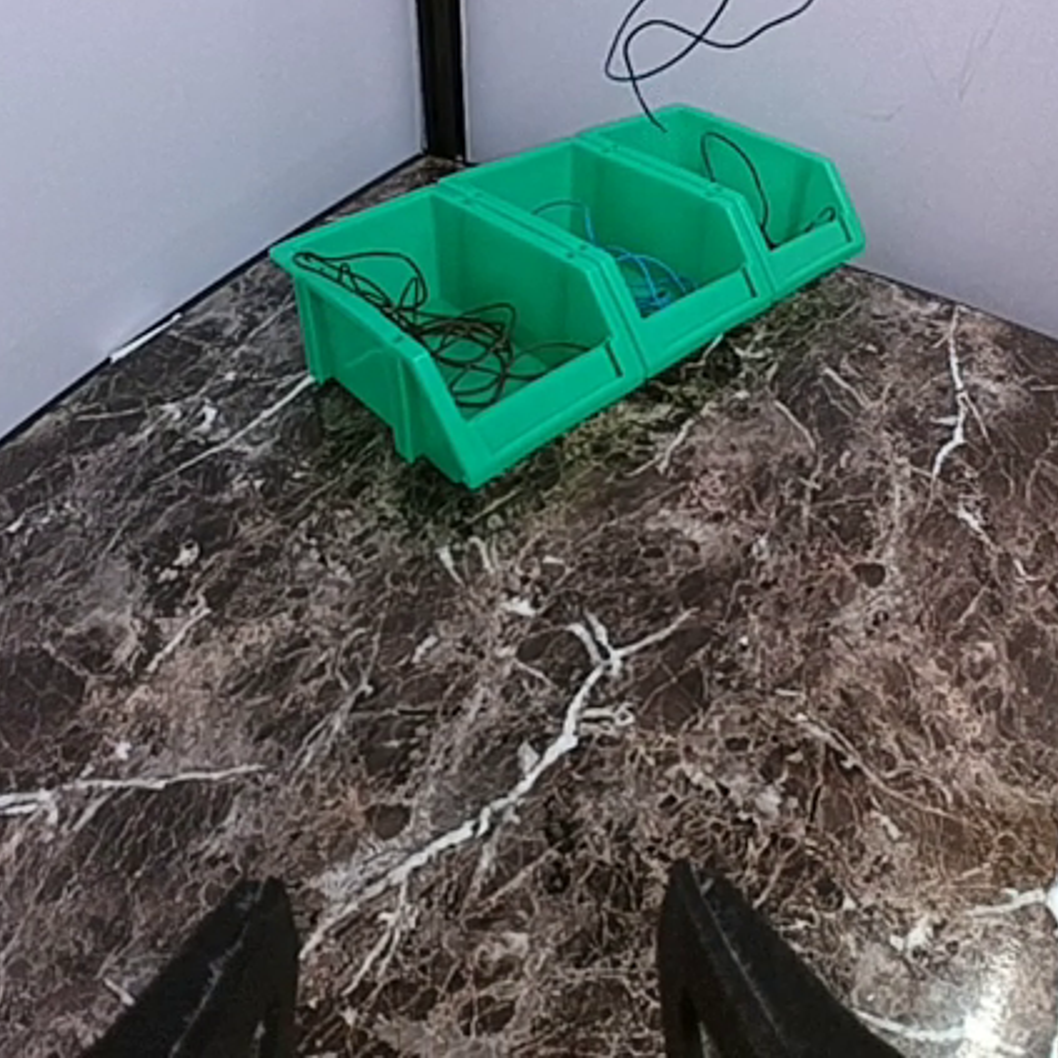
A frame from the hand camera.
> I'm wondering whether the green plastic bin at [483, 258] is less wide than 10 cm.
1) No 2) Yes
1
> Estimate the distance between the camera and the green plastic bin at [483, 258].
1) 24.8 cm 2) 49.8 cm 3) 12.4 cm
2
